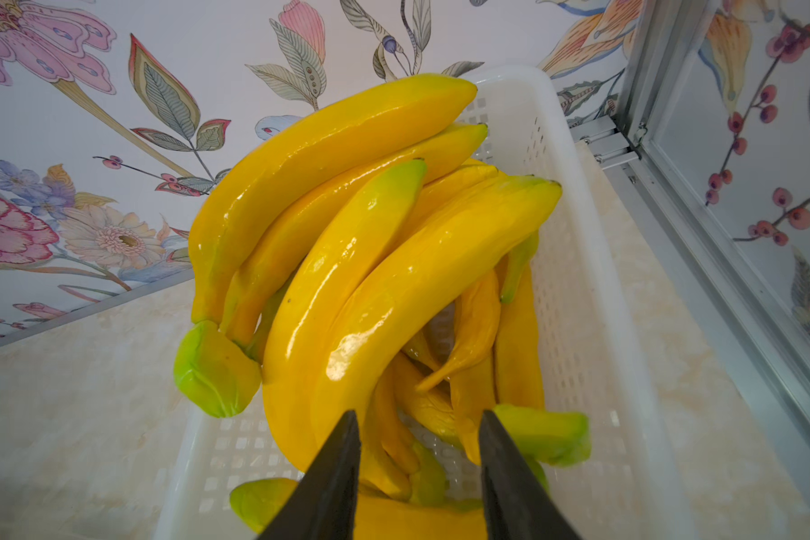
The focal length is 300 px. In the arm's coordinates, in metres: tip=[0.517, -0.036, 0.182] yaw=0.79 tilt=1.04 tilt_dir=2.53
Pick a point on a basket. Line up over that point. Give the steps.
Basket: at (230, 452)
Going straight down, the gripper lands at: (487, 449)
Error right in the image ≈ -0.160 m
Error up in the image ≈ -0.004 m
Image right, in the arm's axes = (cos(yaw), sin(yaw)) = (cos(0.79), sin(0.79)) = (0.704, 0.710)
Image up, in the arm's axes = (-sin(yaw), cos(yaw)) = (-0.710, 0.704)
Move = error right · image right + error up · image up = -0.160 · (0.704, 0.710) + (-0.004) · (-0.710, 0.704) = (-0.110, -0.116) m
New position = tip + move = (0.517, -0.036) + (-0.110, -0.116) = (0.407, -0.152) m
Length of the move = √((-0.110)² + (-0.116)²) = 0.160 m
Already lined up (within 0.02 m)? 0.160 ≥ 0.02, so no
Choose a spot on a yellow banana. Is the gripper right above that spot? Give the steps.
Yellow banana: at (287, 241)
Going straight down, the gripper lands at: (487, 449)
Error right in the image ≈ -0.093 m
Error up in the image ≈ 0.098 m
Image right, in the arm's axes = (cos(yaw), sin(yaw)) = (cos(0.79), sin(0.79)) = (0.704, 0.710)
Image up, in the arm's axes = (-sin(yaw), cos(yaw)) = (-0.710, 0.704)
Move = error right · image right + error up · image up = -0.093 · (0.704, 0.710) + 0.098 · (-0.710, 0.704) = (-0.135, 0.003) m
New position = tip + move = (0.517, -0.036) + (-0.135, 0.003) = (0.382, -0.033) m
Length of the move = √((-0.135)² + 0.003²) = 0.135 m
Lined up (within 0.02 m)? 0.135 ≥ 0.02, so no
